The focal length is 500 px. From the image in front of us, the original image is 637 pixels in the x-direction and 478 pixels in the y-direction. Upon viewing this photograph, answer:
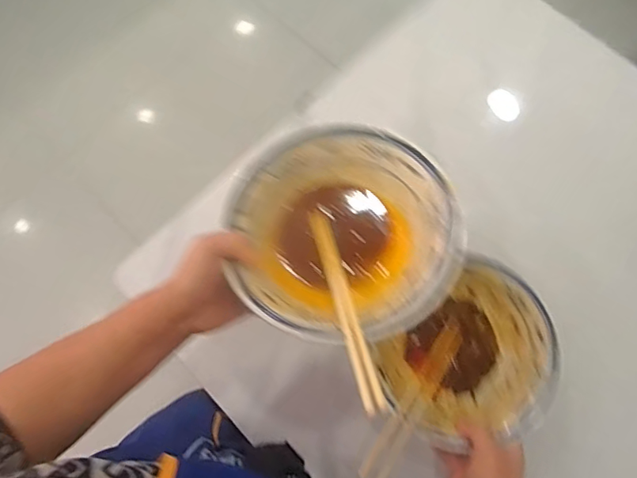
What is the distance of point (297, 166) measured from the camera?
18.74 inches

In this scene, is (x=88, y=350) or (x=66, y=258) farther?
(x=66, y=258)

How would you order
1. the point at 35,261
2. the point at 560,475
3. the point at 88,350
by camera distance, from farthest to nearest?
the point at 35,261 → the point at 560,475 → the point at 88,350

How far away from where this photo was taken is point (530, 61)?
2.291 ft

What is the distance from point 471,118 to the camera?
707 millimetres

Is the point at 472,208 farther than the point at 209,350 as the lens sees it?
Yes

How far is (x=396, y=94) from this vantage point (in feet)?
2.356

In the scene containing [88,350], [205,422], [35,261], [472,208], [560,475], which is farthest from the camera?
[35,261]

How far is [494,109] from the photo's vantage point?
70.1 centimetres

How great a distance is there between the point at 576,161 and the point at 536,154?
0.046 meters

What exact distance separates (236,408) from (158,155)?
1.492 meters

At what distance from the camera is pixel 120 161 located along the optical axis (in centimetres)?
183.3

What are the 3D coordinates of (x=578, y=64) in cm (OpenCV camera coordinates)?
(33.4, -22.6, 67.8)

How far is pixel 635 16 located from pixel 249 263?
1.853m

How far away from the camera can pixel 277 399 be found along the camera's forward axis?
59.9 centimetres

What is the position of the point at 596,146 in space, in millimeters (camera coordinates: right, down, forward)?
(349, -116, 664)

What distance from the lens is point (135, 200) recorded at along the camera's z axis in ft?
6.149

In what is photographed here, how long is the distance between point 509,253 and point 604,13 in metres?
1.566

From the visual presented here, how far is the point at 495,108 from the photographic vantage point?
0.701 metres

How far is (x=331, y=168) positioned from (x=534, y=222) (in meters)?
0.331

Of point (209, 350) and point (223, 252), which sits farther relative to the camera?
point (209, 350)

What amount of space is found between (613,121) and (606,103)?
25 millimetres

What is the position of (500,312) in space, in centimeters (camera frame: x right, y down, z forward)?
(20.1, 8.2, 57.8)
